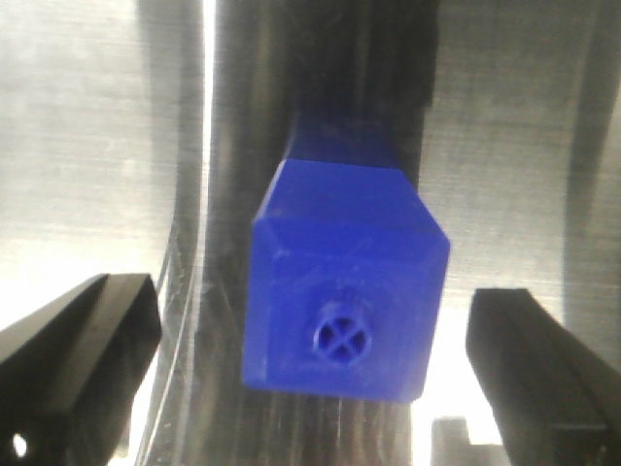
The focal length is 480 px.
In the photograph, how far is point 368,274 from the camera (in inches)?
3.87

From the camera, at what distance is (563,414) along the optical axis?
7.8 cm

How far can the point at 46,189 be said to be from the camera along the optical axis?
0.17 metres

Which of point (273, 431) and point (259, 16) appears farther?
point (273, 431)

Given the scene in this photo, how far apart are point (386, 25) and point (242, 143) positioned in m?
0.06

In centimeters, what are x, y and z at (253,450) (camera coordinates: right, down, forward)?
(-2.5, 9.3, 21.2)

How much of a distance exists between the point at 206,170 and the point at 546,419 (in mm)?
125

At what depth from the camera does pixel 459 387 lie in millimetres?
188

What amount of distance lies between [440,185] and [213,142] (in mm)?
78

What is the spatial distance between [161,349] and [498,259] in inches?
5.26

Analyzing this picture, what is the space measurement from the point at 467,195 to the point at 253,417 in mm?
128

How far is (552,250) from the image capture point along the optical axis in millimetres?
168

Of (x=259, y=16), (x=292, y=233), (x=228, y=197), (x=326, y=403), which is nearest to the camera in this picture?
(x=292, y=233)

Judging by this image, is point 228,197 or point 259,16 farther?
point 228,197

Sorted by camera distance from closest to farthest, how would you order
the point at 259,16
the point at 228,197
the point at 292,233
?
the point at 292,233
the point at 259,16
the point at 228,197

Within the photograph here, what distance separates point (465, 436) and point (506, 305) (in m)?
0.11

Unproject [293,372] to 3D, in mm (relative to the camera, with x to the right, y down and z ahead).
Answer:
(-4, 30, 105)

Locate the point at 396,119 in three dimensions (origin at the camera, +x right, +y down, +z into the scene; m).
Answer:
(0.028, -0.037, 0.155)

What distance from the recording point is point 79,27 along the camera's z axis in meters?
0.15

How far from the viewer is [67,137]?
0.16m

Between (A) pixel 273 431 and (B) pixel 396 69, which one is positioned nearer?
(B) pixel 396 69

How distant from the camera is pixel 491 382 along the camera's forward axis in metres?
0.10

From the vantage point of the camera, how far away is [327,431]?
211 mm
